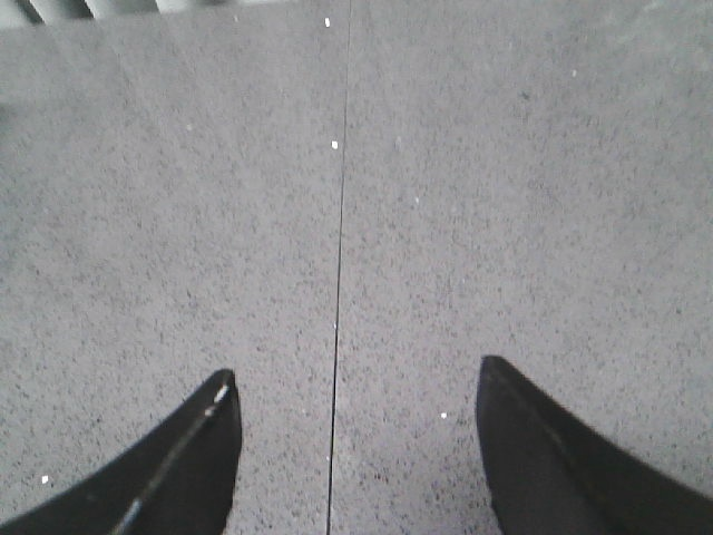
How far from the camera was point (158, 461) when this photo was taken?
3.09 inches

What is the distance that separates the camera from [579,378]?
35.6 centimetres

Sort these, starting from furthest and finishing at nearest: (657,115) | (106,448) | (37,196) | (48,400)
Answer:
(37,196) → (657,115) → (48,400) → (106,448)

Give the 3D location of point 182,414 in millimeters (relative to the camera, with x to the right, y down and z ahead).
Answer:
(-29, 27, 94)

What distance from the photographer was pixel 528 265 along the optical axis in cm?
40.7

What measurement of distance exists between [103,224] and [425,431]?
1.064 ft

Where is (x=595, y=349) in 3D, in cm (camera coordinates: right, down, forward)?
(16.1, 6.3, 36.6)

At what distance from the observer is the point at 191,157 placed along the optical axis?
513 mm

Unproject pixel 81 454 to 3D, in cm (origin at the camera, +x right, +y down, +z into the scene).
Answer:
(-18.0, 13.2, 36.8)

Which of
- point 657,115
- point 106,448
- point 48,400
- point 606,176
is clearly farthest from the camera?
point 657,115

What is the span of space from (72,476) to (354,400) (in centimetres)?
18.9

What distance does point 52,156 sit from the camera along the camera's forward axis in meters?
0.536

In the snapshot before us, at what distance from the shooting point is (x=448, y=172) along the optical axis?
467mm

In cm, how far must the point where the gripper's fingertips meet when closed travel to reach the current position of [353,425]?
25.3

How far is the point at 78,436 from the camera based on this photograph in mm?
375

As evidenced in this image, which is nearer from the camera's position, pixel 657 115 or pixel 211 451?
pixel 211 451

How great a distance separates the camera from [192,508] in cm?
8.3

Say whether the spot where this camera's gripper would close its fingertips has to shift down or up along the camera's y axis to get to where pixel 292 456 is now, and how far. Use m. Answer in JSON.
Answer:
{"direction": "down", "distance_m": 0.096}

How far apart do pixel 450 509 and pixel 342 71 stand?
41.4 centimetres

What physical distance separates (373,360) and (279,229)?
0.142m

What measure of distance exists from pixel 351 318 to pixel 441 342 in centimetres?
6.7

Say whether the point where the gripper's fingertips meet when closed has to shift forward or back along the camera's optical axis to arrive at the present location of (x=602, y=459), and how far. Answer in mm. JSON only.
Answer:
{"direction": "back", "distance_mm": 41}

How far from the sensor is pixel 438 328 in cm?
38.8

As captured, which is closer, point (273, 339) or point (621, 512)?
point (621, 512)

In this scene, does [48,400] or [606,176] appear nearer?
[48,400]

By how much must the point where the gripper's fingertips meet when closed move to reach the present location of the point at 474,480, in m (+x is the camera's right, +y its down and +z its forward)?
(0.069, 0.103, 0.214)

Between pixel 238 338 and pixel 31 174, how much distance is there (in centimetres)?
28.9
